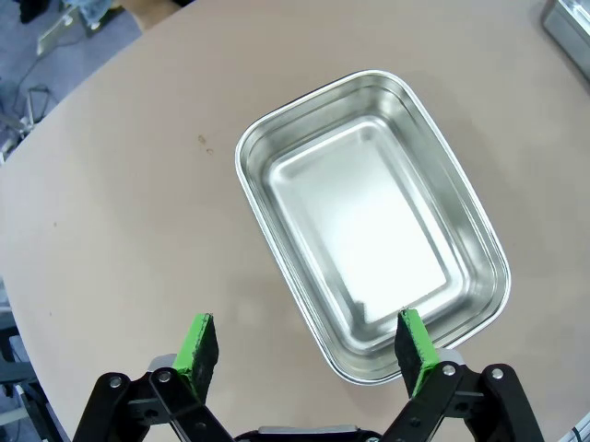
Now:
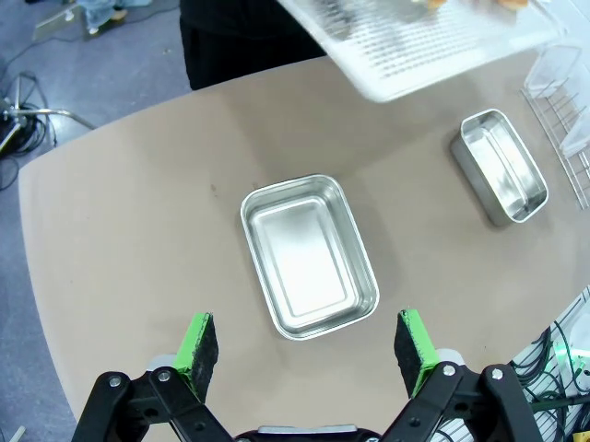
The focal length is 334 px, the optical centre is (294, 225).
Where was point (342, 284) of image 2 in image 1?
[439, 260]
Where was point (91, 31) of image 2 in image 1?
[93, 27]
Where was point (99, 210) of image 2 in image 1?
[64, 212]
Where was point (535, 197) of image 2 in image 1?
out of view
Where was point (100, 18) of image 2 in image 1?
[99, 11]
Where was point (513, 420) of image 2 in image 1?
on the gripper
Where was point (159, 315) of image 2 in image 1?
[159, 348]
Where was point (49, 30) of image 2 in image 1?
[51, 41]
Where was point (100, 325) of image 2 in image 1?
[92, 367]
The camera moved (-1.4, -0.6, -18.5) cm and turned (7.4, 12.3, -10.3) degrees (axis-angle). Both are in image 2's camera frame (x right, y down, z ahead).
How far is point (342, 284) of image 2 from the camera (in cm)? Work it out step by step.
Same point in image 1: (439, 260)
Lens distortion: too large to triangulate
Estimated depth: about 43.2 cm
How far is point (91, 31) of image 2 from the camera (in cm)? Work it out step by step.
Same point in image 1: (93, 27)
Lens distortion: too large to triangulate
Estimated depth: about 146.8 cm
